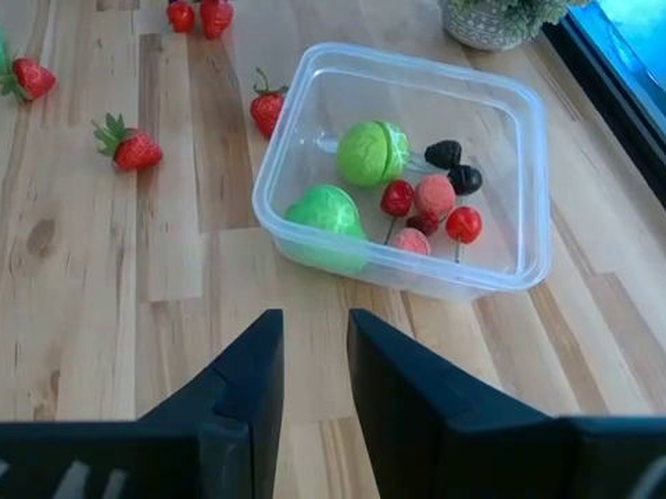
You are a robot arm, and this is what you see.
Suppose an object were set at the exact midpoint of the red berry near [462, 222] and the tupperware. Would it show up right of the red berry near [462, 222] in the image? Answer in JSON.

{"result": "no"}

To push the red berry near [462, 222] toward the tupperware, should I put my hand on the left or right side of the red berry near [462, 222], as seen from the camera? Answer in JSON.

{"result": "right"}

Suppose the image is rotated 180 degrees. Which of the red berry near [462, 222] or the tupperware would end up nearer the top edge? Answer in JSON.

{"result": "the red berry"}

